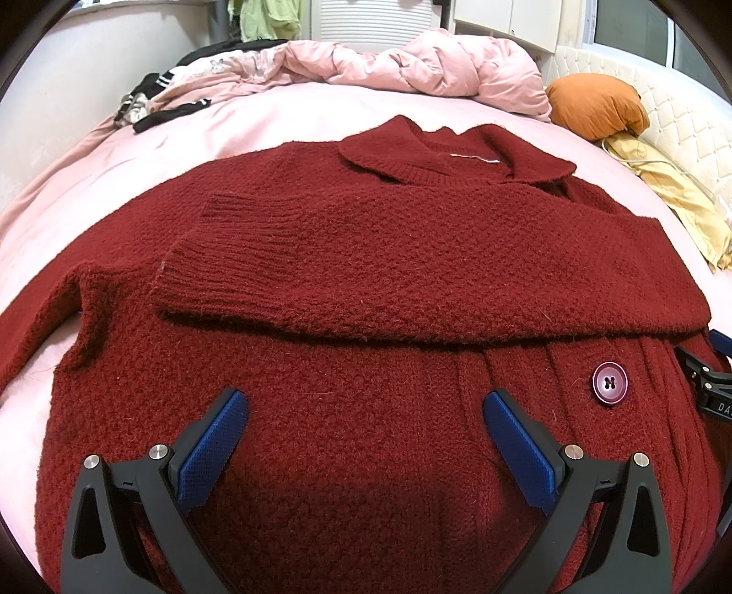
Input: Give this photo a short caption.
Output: Gripper over a dark red knit on a bed
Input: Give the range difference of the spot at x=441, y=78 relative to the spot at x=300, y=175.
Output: It's 33.0 centimetres deeper.
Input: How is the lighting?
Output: Bright and even
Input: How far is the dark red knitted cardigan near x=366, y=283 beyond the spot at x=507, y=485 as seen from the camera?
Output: It's 4.7 centimetres farther away.
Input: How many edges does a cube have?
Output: A cube has twelve edges.
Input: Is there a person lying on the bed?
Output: No, nobody is lying on the bed.
